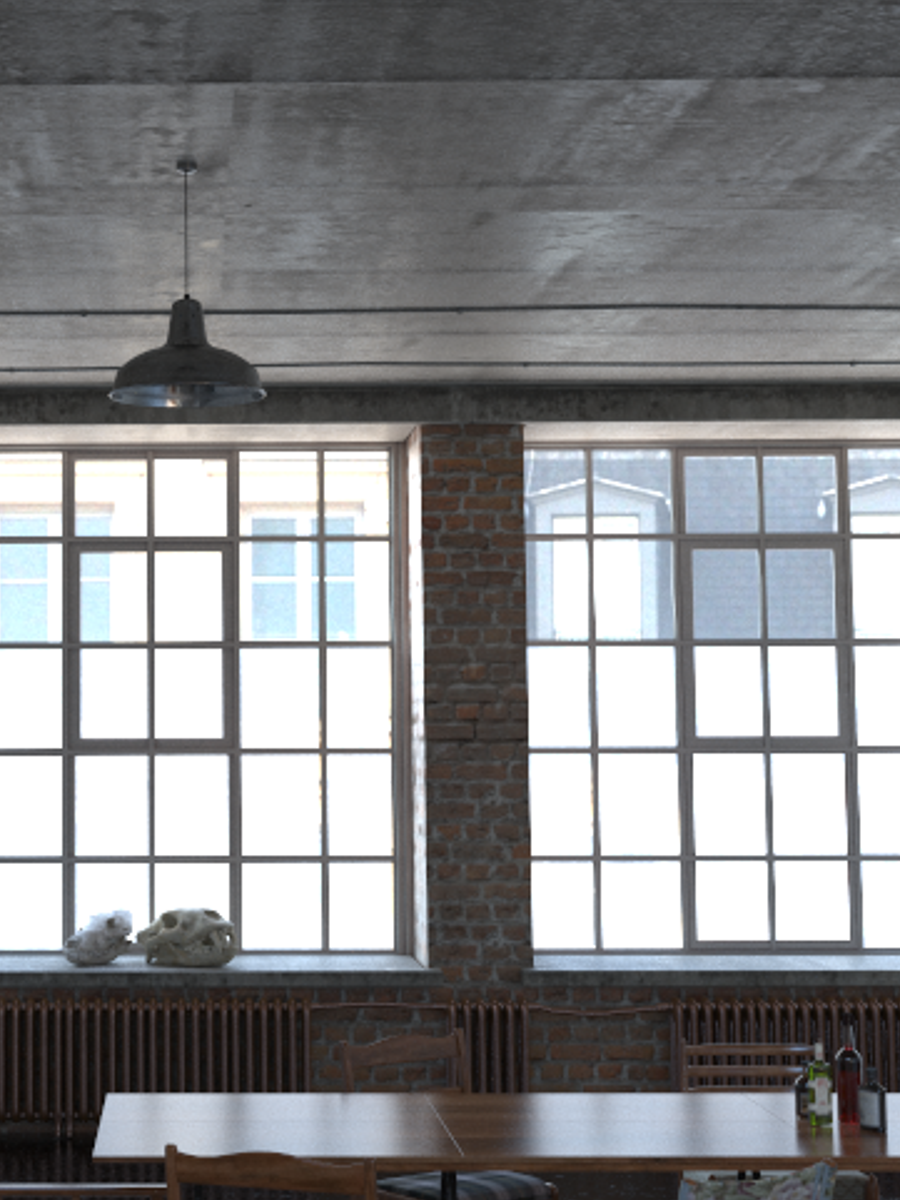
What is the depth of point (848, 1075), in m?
6.662
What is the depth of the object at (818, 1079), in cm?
665.7
